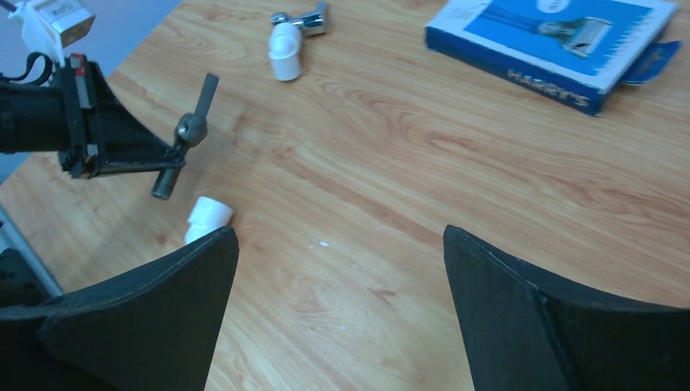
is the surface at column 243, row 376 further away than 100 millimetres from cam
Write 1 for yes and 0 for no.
1
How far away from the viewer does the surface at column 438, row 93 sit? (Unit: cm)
around 37.4 centimetres
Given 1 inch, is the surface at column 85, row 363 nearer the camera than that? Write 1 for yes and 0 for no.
0
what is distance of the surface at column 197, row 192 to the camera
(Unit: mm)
around 413 millimetres
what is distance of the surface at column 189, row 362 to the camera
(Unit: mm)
around 103 millimetres
